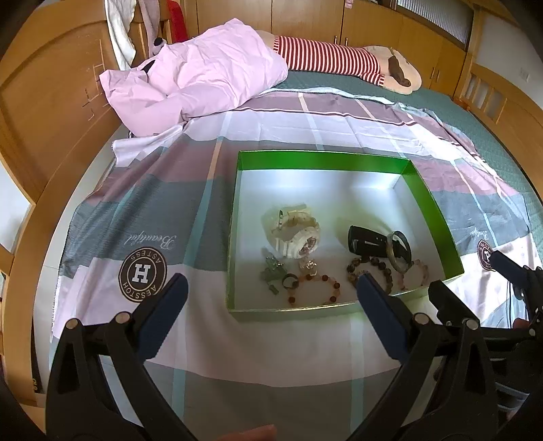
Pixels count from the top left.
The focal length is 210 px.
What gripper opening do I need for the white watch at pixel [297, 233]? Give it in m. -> 0.056 metres
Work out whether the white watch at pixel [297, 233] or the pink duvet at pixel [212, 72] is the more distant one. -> the pink duvet
